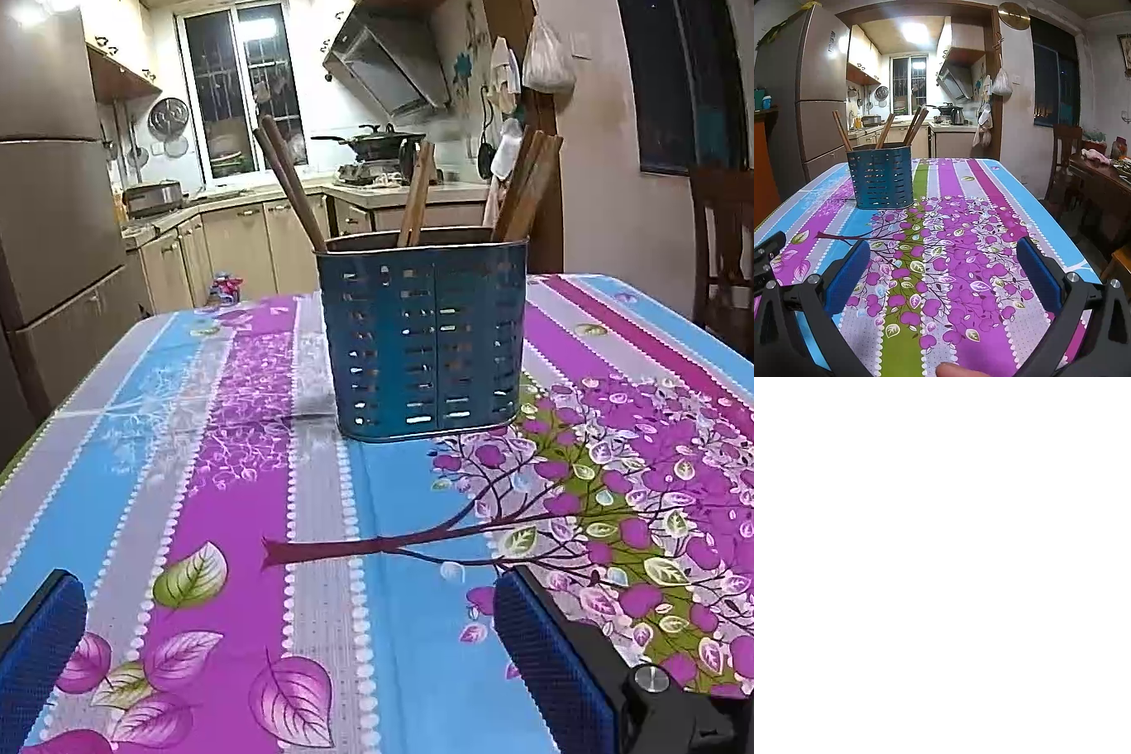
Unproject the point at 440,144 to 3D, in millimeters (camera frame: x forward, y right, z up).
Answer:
(2371, 354, 1167)

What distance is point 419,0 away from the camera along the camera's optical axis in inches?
69.04

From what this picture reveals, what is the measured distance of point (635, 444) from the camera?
349 millimetres

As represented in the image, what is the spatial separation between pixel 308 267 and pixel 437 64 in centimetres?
151.3

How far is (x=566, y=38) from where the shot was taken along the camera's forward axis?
1.28 metres

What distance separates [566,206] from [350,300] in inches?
55.48

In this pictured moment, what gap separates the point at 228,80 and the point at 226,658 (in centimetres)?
371.0

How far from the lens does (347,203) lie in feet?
7.00

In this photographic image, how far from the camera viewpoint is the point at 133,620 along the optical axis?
0.23 m

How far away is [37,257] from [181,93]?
2.84 metres

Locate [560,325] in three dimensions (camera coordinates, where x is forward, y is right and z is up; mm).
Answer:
(576, 219, 63)

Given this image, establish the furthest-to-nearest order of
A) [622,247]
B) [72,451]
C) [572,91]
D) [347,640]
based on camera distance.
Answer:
1. [622,247]
2. [572,91]
3. [72,451]
4. [347,640]

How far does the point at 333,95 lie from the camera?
3.17 metres

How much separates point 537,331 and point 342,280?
0.31 meters

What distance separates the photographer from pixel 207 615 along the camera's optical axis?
9.12 inches

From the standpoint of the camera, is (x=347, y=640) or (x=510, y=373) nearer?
(x=347, y=640)

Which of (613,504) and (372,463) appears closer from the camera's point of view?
(613,504)

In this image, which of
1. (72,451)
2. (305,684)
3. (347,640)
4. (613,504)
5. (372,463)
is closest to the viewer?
(305,684)

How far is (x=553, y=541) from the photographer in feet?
0.89

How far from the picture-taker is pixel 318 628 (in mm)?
226

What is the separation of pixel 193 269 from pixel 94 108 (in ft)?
4.70

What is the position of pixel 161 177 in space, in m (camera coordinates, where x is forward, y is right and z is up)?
(3.057, -1.401, 1.397)

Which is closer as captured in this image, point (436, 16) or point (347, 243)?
point (347, 243)
